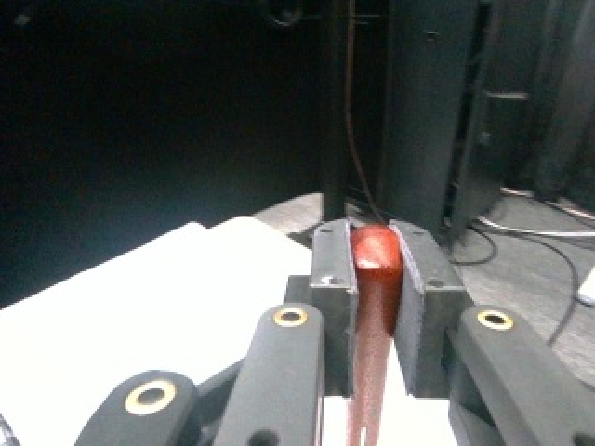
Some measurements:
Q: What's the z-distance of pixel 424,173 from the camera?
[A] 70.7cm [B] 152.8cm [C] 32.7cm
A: B
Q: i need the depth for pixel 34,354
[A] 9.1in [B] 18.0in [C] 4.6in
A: B
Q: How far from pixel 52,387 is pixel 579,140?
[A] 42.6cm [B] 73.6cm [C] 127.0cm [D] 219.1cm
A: D
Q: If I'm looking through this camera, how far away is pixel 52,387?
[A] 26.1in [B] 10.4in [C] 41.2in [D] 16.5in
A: D
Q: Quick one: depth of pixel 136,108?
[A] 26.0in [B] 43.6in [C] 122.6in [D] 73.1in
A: B
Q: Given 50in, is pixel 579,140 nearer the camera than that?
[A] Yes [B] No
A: B
